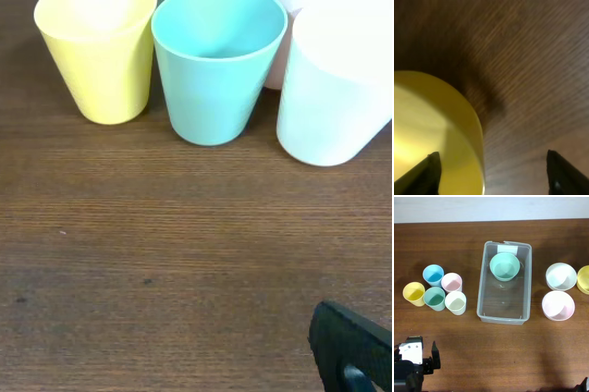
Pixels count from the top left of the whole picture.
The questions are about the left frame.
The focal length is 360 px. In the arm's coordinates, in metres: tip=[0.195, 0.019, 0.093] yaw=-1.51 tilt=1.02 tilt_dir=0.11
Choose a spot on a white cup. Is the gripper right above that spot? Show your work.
White cup: at (357, 75)
Where the gripper would land: (159, 370)
Error right in the picture ≈ 0.109 m
Error up in the picture ≈ 0.132 m
Picture right, in the arm's axes = (cos(yaw), sin(yaw)) = (cos(-1.51), sin(-1.51)) = (0.061, -0.998)
Picture up, in the arm's axes = (-sin(yaw), cos(yaw)) = (0.998, 0.061)
Move = error right · picture right + error up · picture up = 0.109 · (0.061, -0.998) + 0.132 · (0.998, 0.061) = (0.138, -0.101) m
Target = tip + move = (0.195, 0.019) + (0.138, -0.101) = (0.333, -0.082) m
Distance to move = √(0.138² + (-0.101)²) = 0.171 m
Lined up (within 0.02 m)? 0.171 ≥ 0.02, so no
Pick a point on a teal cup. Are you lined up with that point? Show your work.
Teal cup: at (219, 65)
Where the gripper would land: (159, 370)
Error right in the picture ≈ 0.036 m
Error up in the picture ≈ 0.136 m
Picture right, in the arm's axes = (cos(yaw), sin(yaw)) = (cos(-1.51), sin(-1.51)) = (0.061, -0.998)
Picture up, in the arm's axes = (-sin(yaw), cos(yaw)) = (0.998, 0.061)
Move = error right · picture right + error up · picture up = 0.036 · (0.061, -0.998) + 0.136 · (0.998, 0.061) = (0.138, -0.028) m
Target = tip + move = (0.195, 0.019) + (0.138, -0.028) = (0.333, -0.009) m
Distance to move = √(0.138² + (-0.028)²) = 0.141 m
Lined up (within 0.02 m)? 0.141 ≥ 0.02, so no
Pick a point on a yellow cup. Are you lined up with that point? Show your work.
Yellow cup: at (98, 55)
Where the gripper would land: (159, 370)
Error right in the picture ≈ -0.032 m
Error up in the picture ≈ 0.165 m
Picture right, in the arm's axes = (cos(yaw), sin(yaw)) = (cos(-1.51), sin(-1.51)) = (0.061, -0.998)
Picture up, in the arm's axes = (-sin(yaw), cos(yaw)) = (0.998, 0.061)
Move = error right · picture right + error up · picture up = -0.032 · (0.061, -0.998) + 0.165 · (0.998, 0.061) = (0.163, 0.042) m
Target = tip + move = (0.195, 0.019) + (0.163, 0.042) = (0.358, 0.061) m
Distance to move = √(0.163² + 0.042²) = 0.168 m
Lined up (within 0.02 m)? 0.168 ≥ 0.02, so no
